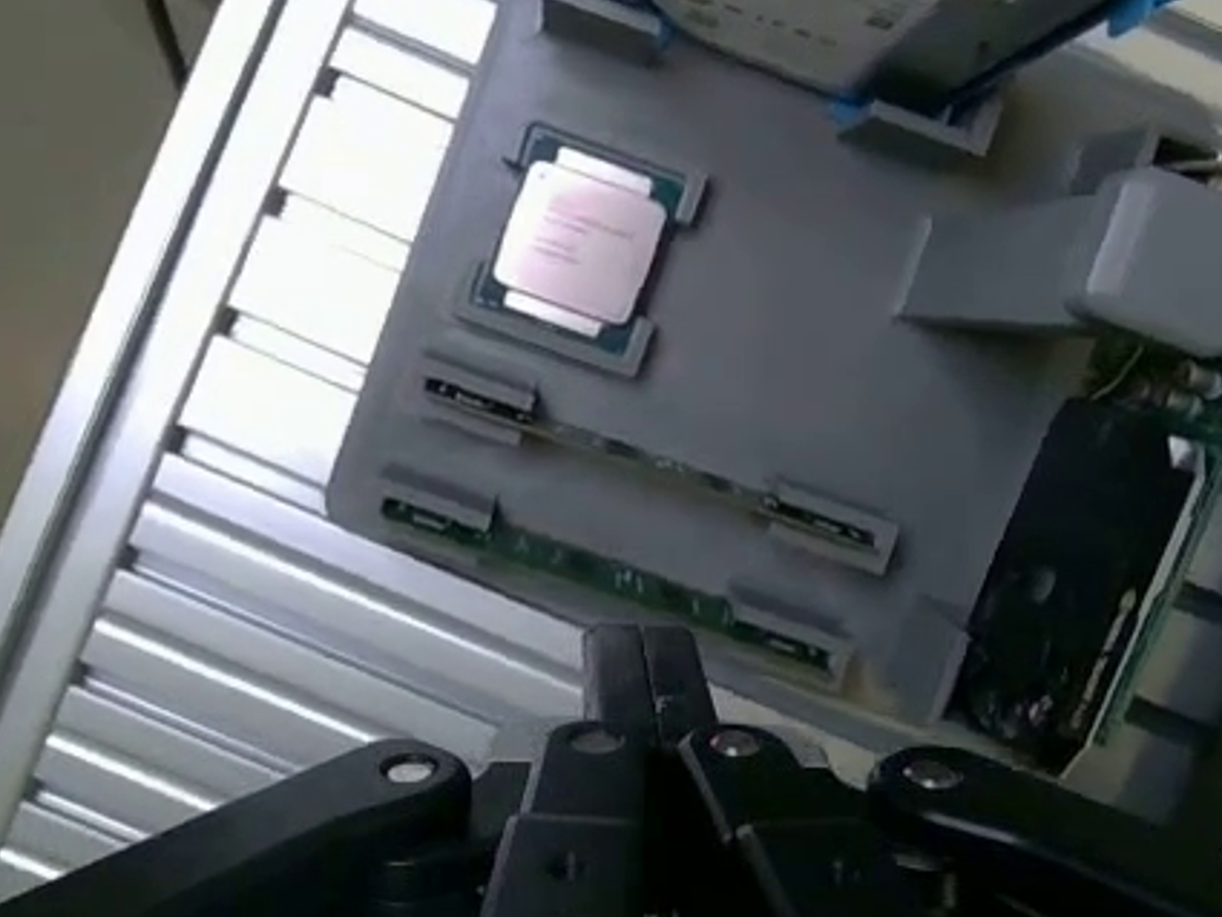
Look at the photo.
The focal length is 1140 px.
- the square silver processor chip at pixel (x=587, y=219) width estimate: 4.3 centimeters
